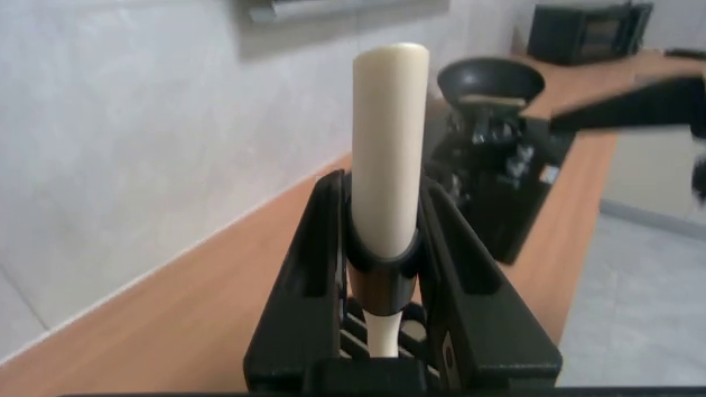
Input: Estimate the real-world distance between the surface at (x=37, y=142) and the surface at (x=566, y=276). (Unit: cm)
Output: 74.8 centimeters
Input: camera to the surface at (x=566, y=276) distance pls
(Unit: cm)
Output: 55.6 centimeters
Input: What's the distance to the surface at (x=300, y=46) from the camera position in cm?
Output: 75.5 centimeters
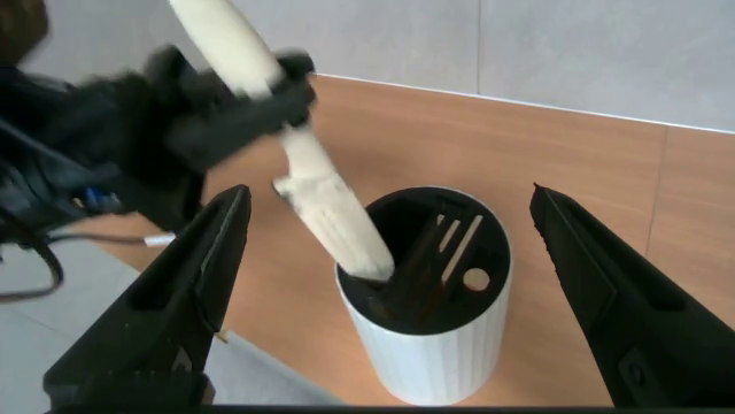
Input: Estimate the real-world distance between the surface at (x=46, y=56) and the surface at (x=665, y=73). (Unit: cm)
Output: 112.3 centimeters
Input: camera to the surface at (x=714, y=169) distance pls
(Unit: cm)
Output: 55.1 centimeters
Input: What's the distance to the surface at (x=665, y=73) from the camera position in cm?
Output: 54.1 centimeters
